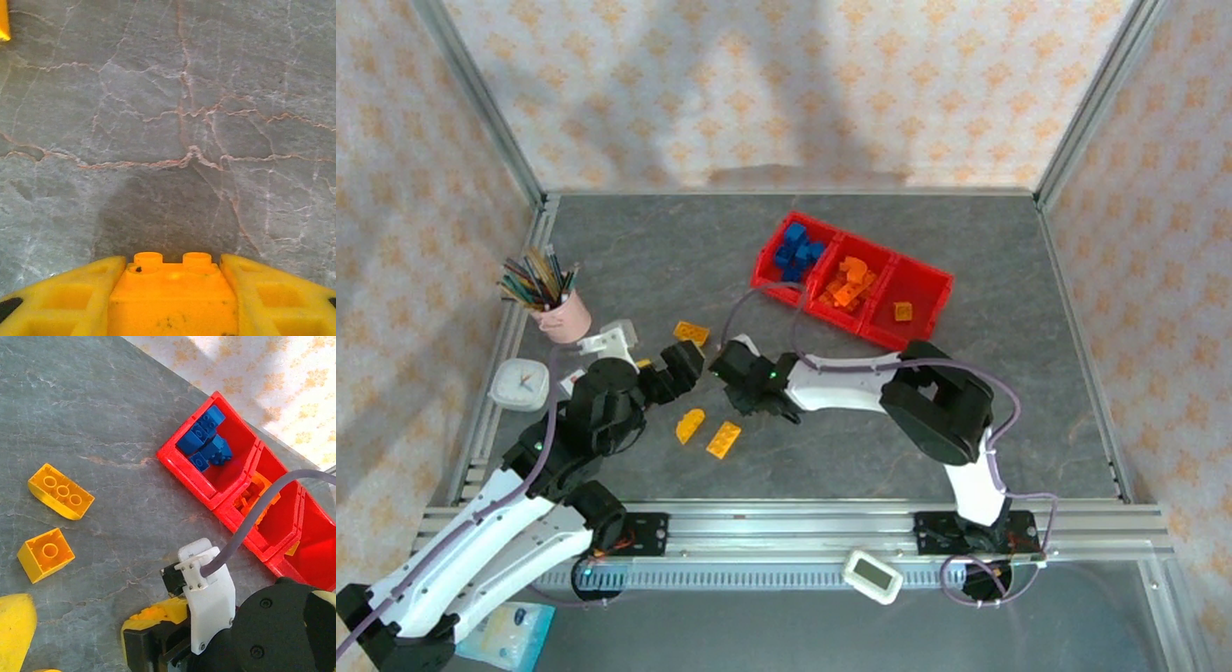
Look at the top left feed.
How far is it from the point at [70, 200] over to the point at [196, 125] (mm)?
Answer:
53 mm
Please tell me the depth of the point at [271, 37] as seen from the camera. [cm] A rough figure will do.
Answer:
10 cm
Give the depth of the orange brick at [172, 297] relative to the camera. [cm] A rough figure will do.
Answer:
7 cm
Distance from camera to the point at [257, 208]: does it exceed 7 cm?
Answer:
yes
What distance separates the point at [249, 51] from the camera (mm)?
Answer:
102 mm
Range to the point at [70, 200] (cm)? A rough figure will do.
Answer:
10 cm
